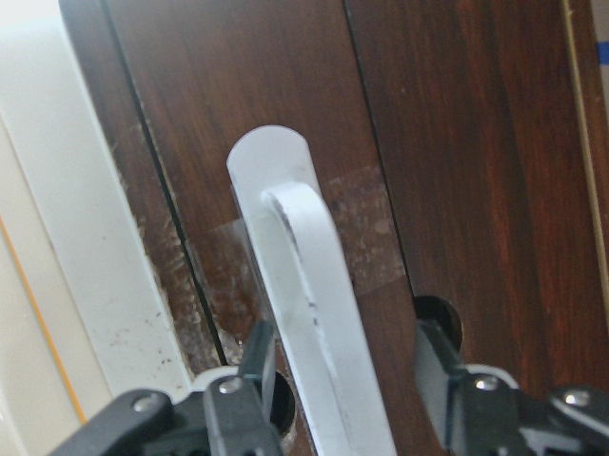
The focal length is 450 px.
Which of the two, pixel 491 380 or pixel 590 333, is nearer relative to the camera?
pixel 491 380

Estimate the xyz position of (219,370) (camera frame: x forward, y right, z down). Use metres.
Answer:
(0.123, -0.026, 0.040)

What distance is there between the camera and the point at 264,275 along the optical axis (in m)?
0.162

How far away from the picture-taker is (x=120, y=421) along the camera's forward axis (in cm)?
9.3

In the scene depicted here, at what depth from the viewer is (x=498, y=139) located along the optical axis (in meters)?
0.186

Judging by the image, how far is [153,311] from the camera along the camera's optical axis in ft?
0.527

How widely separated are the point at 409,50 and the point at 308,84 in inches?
1.68

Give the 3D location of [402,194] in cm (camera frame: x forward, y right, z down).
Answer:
(17.9, 3.6, -1.3)

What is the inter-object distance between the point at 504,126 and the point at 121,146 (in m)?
0.150

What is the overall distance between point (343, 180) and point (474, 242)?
0.213 feet

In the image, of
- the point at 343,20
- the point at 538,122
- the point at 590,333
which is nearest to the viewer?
the point at 343,20

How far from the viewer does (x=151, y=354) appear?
16.3 centimetres

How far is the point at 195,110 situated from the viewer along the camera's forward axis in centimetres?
15.4

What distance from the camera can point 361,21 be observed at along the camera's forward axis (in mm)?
165

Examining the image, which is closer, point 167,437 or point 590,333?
point 167,437

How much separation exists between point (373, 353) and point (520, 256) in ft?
0.257

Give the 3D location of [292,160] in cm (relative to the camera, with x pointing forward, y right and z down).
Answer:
(15.9, -0.7, -2.4)

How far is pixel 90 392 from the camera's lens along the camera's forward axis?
0.158 m

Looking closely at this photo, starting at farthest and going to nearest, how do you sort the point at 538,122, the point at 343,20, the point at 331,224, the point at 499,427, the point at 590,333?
the point at 590,333
the point at 538,122
the point at 343,20
the point at 331,224
the point at 499,427

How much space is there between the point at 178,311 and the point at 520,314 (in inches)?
5.82

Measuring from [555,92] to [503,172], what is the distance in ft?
0.135

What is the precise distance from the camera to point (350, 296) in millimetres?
137

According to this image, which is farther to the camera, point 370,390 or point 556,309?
point 556,309
